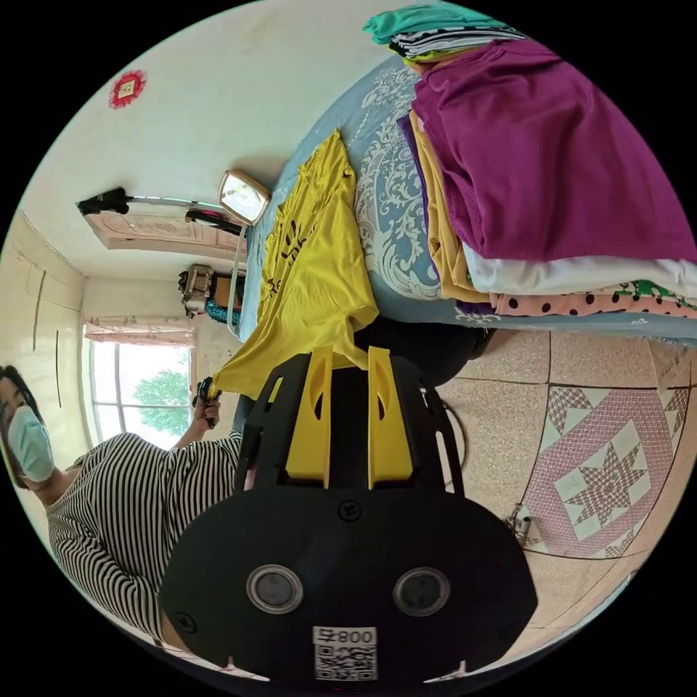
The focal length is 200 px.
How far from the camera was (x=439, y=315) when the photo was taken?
9.89 inches

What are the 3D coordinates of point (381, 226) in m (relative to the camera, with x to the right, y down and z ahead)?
(0.045, -0.192, 0.272)

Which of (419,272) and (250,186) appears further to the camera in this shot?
(250,186)

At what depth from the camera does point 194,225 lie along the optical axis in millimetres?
1340

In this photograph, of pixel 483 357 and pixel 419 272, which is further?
pixel 483 357

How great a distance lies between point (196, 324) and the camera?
271.0cm

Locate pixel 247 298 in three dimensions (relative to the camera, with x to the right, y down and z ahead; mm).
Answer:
(-652, -346, 1156)

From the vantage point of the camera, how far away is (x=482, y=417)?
0.627 meters

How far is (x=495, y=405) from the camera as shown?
0.592m

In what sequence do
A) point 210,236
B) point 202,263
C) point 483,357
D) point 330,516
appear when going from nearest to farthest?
point 330,516 < point 483,357 < point 210,236 < point 202,263

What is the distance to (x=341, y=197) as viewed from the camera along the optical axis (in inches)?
14.02

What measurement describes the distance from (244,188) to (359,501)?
1549mm

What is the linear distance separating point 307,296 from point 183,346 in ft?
11.301

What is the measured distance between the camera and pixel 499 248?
0.089m

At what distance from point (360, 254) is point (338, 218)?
0.143 m

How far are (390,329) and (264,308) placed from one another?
64.4 cm

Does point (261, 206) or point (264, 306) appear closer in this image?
point (264, 306)

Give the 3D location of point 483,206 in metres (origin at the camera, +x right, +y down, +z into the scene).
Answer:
(0.080, -0.090, 0.089)

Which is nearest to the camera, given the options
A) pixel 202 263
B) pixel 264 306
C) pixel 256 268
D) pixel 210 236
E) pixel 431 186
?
pixel 431 186

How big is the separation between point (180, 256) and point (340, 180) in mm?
2660

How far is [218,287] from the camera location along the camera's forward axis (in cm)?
236.9

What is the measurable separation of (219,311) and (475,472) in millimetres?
3192

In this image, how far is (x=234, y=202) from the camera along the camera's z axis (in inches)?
41.74
